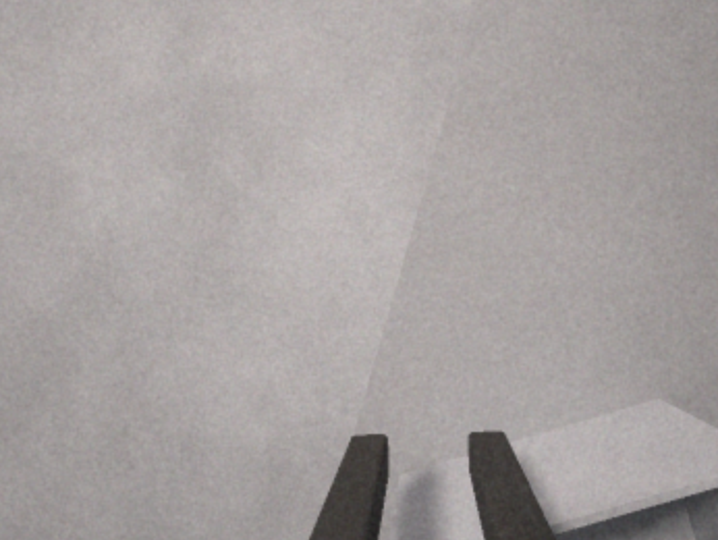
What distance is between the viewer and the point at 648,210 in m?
0.181

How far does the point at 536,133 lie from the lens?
0.190 m

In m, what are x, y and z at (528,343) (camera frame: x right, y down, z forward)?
(0.076, 0.033, 0.188)

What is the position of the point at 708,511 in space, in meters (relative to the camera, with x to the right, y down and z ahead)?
(0.139, 0.096, 0.153)

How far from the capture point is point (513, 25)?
193 mm

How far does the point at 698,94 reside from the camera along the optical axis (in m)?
0.179

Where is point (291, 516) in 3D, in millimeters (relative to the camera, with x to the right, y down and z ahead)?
(-30, 113, 203)

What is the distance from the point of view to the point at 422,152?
198 millimetres

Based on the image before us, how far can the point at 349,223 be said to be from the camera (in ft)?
0.664

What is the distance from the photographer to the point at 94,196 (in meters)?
0.221

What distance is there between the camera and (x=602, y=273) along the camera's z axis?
0.183 m

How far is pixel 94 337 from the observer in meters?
0.220
